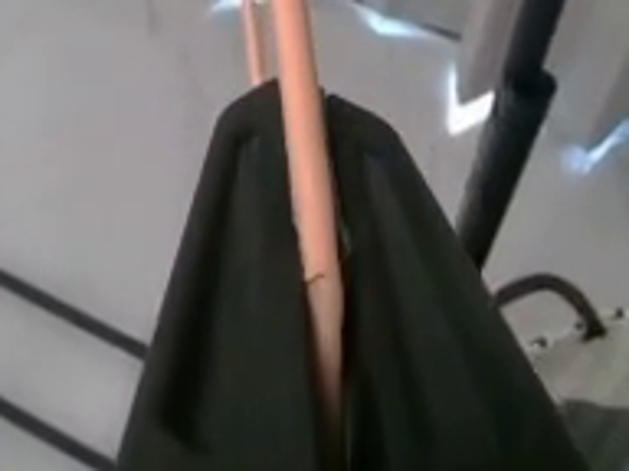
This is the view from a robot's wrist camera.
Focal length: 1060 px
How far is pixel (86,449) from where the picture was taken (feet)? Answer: 4.0ft, roughly.
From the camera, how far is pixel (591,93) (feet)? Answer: I'd say 4.6ft.
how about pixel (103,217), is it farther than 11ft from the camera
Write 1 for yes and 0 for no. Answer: 0
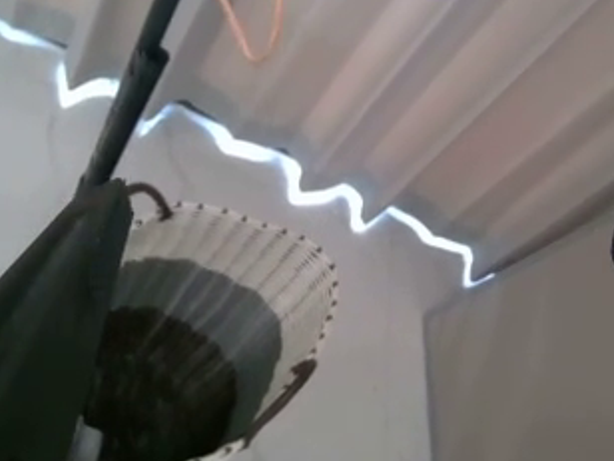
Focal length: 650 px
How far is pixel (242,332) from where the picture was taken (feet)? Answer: 3.6ft, roughly.
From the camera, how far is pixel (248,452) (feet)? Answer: I'd say 4.0ft.
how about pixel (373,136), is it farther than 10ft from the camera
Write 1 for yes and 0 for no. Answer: 0
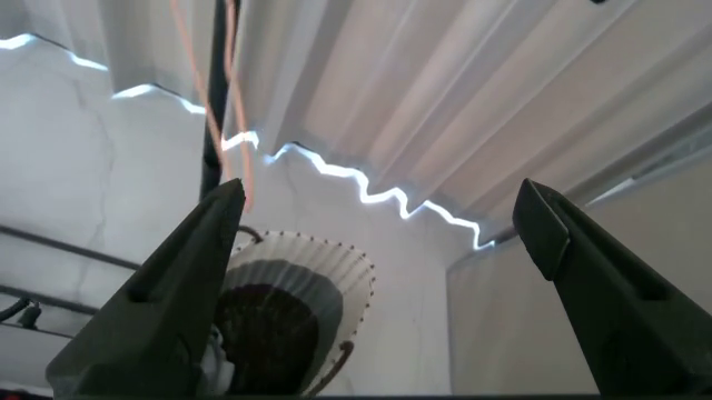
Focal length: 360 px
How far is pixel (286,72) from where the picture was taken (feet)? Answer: 3.6ft, roughly.
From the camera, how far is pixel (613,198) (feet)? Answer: I'd say 3.3ft.
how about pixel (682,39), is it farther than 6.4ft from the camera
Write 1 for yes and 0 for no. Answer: 0
